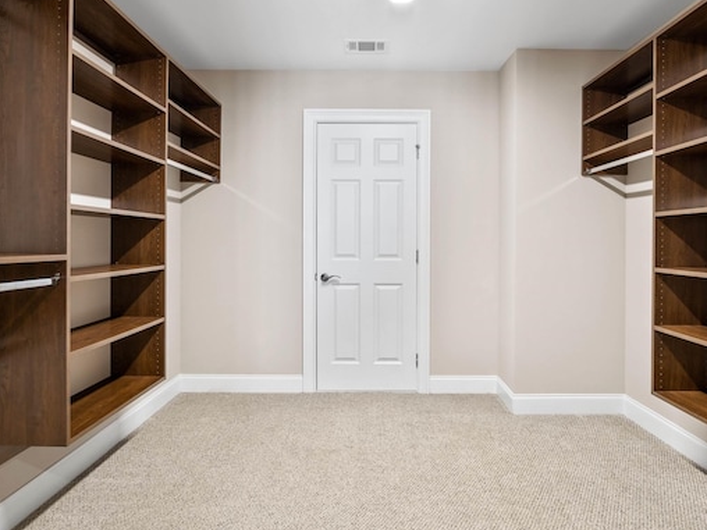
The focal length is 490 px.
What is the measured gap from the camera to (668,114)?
2.42 m

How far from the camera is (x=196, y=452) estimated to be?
115 inches

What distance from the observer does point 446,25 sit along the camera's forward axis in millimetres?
2973

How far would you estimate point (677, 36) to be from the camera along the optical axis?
7.78ft

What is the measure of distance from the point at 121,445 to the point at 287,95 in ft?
8.94

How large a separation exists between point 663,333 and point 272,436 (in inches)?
91.5

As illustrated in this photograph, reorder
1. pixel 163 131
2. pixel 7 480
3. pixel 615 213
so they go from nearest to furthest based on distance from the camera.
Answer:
pixel 7 480, pixel 163 131, pixel 615 213

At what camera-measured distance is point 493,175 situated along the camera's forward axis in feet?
12.6

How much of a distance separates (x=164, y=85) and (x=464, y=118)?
2.24m

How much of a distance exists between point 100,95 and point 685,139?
3.04m

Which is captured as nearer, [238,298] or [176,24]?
[176,24]

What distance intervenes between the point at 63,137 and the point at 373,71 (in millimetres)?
2549

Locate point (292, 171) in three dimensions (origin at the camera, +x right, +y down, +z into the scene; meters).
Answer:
(-0.49, -0.76, 3.92)

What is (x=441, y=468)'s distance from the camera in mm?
2672

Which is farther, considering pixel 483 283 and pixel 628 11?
pixel 483 283

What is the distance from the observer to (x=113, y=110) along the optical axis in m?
2.80

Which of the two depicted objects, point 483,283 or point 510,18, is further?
point 483,283

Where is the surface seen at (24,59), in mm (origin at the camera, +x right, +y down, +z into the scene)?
(-1278, -804, 1907)

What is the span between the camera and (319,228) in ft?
12.9

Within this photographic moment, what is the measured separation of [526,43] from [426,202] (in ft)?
4.42

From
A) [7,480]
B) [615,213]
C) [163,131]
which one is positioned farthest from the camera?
[615,213]

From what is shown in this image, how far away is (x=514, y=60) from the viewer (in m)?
3.41

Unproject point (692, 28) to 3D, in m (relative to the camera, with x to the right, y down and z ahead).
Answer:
(1.67, -1.16, 2.27)
